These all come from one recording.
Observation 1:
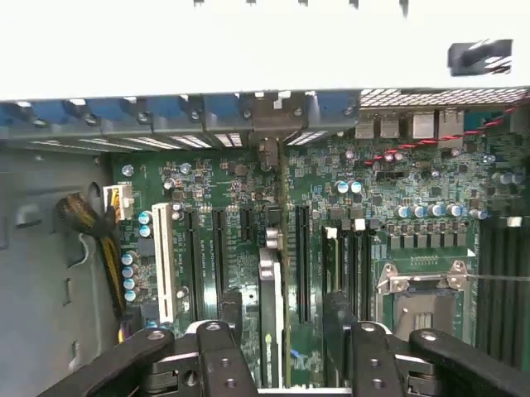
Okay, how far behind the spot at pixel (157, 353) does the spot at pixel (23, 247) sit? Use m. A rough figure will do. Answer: The spot at pixel (23, 247) is farther by 0.06 meters.
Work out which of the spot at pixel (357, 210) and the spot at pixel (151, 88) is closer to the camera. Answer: The closer one is the spot at pixel (151, 88).
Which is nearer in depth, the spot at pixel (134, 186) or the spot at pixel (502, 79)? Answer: The spot at pixel (502, 79).
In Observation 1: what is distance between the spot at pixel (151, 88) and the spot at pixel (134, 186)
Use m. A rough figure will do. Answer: Roughly 0.16 meters in a straight line.
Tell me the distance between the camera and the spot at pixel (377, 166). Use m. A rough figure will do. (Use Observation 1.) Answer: Roughly 0.24 meters from the viewpoint.
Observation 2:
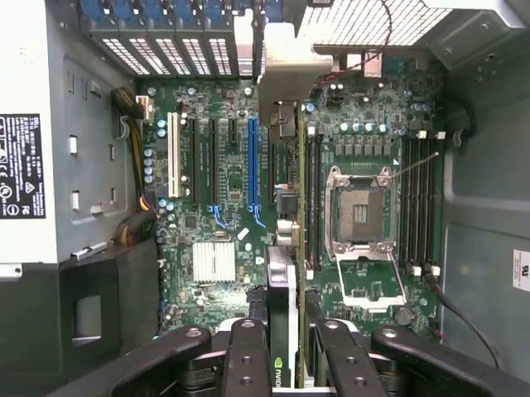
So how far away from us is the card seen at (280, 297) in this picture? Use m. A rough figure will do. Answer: The card seen at (280, 297) sits about 0.13 meters away.
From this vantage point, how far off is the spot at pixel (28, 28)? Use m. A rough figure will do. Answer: It's 0.19 meters away.
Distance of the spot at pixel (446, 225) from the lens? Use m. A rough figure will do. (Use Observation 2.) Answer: Somewhere near 0.35 meters.
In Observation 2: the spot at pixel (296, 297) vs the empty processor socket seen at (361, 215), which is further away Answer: Probably the empty processor socket seen at (361, 215).
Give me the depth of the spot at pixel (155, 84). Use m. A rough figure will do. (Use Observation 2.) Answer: That's 0.34 meters.
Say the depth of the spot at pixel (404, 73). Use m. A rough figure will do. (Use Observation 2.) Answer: About 0.35 meters from the camera.
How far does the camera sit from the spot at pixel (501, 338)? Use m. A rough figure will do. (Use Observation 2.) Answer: It's 0.27 meters away.
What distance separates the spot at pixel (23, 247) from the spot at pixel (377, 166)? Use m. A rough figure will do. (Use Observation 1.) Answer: That's roughly 0.22 meters.
